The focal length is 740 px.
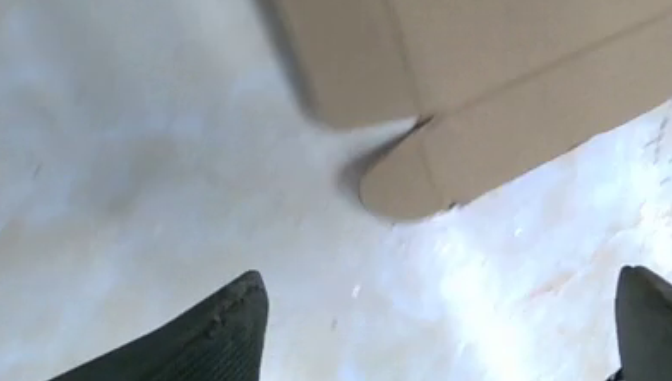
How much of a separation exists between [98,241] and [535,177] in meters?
0.128

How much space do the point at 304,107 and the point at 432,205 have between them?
0.172ft

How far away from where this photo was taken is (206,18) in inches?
6.65

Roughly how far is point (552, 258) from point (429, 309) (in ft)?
0.162

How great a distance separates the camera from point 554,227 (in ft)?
0.792

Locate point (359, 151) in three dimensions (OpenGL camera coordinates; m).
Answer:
(0.007, 0.010, -0.198)

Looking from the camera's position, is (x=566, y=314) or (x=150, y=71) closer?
(x=150, y=71)

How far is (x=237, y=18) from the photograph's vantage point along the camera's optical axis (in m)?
0.172

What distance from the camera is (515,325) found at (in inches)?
9.84

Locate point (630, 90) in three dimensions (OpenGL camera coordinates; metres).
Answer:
(0.097, 0.033, -0.233)

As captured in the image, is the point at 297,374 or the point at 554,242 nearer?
the point at 297,374

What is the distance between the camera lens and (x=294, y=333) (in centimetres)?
21.1

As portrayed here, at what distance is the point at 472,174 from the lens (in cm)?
21.7

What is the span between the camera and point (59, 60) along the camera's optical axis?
6.30 inches

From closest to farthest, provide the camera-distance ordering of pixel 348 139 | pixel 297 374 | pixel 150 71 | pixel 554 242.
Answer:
pixel 150 71 → pixel 348 139 → pixel 297 374 → pixel 554 242

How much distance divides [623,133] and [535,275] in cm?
5.7

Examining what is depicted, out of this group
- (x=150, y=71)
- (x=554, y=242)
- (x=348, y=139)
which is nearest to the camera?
(x=150, y=71)

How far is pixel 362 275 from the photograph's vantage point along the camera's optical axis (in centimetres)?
21.4

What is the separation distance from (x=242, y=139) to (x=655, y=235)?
0.168m

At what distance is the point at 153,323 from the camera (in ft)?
0.628

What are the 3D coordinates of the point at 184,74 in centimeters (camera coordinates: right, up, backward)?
(-3.3, 2.6, -17.2)

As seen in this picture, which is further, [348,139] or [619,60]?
[619,60]

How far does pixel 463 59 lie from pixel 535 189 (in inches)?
2.16
